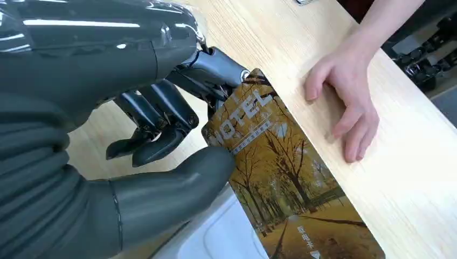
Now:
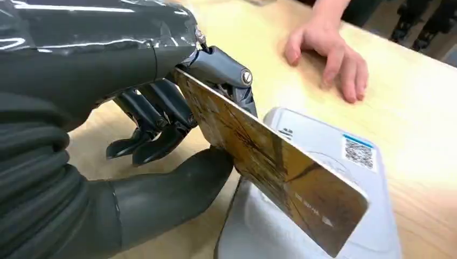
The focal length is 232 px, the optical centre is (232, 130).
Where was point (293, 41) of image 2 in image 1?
[318, 77]
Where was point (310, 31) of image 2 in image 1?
[338, 70]
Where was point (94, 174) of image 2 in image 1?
hidden
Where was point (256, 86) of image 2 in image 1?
hidden
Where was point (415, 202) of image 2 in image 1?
out of view
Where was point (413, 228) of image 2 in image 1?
out of view
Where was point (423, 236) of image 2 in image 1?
out of view
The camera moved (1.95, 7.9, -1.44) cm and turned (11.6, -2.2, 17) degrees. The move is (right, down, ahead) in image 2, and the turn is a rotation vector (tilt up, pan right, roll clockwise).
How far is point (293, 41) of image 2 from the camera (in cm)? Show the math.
Same point in image 1: (318, 77)
Lens distortion: small
Without the rotation = (318, 77) rotated by (-11.6, 2.2, -17) degrees = (313, 100)
Disparity in y = 100 - 41 = 59 px
Pixels from centre = 100 - 130 = -30 px
Depth = (focal length * move down - pixels from centre * move ahead) / disparity = (232 * 7.9 - (-30) * (-1.44)) / 59 = (1832.8 - 43.2) / 59 = 1789.6 / 59 = 30.3 cm
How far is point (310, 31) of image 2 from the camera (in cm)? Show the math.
Same point in image 1: (338, 70)
Lens distortion: small
Without the rotation = (338, 70) rotated by (-11.6, 2.2, -17) degrees = (329, 88)
Disparity in y = 88 - 31 = 57 px
Pixels from centre = 88 - 130 = -42 px
Depth = (focal length * move down - pixels from centre * move ahead) / disparity = (232 * 7.9 - (-42) * (-1.44)) / 57 = (1832.8 - 60.48) / 57 = 1772.32 / 57 = 31.1 cm
